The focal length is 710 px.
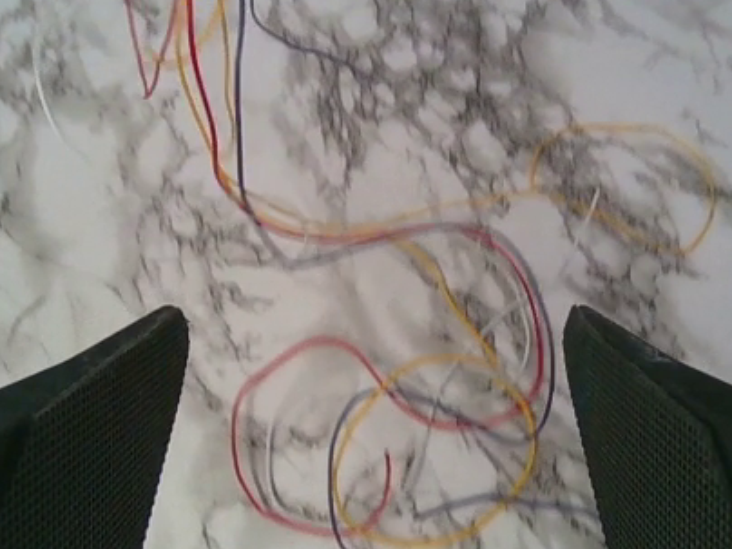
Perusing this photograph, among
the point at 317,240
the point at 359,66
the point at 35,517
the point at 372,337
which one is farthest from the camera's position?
the point at 359,66

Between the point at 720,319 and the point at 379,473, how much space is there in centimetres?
18.4

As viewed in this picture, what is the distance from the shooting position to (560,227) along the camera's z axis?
382 mm

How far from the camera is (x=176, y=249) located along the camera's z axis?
0.396 m

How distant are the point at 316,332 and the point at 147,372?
23.7 centimetres

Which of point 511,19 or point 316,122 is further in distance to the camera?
point 511,19

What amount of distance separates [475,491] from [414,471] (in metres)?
0.029

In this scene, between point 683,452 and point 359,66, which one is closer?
point 683,452

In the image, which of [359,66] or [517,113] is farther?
[359,66]

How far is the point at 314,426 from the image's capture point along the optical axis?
34.0cm

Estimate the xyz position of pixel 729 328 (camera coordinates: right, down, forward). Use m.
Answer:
(0.179, 0.027, 0.346)

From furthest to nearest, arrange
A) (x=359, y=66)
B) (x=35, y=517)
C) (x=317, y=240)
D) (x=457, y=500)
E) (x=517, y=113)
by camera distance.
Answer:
(x=359, y=66) > (x=517, y=113) > (x=317, y=240) > (x=457, y=500) > (x=35, y=517)

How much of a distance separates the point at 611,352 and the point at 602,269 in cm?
25.8

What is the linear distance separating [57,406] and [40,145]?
15.55 inches

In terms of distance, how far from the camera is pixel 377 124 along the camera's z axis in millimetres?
428

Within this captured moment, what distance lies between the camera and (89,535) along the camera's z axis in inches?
4.14

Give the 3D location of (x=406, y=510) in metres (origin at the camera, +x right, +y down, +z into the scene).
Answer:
(0.018, 0.104, 0.318)

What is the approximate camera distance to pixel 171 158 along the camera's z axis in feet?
1.405

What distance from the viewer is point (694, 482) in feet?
0.297

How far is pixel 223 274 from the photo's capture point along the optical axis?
385mm

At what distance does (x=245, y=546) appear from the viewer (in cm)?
31.7

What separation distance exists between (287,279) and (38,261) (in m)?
0.142

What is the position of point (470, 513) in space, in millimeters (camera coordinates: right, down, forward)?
(46, 105, 315)
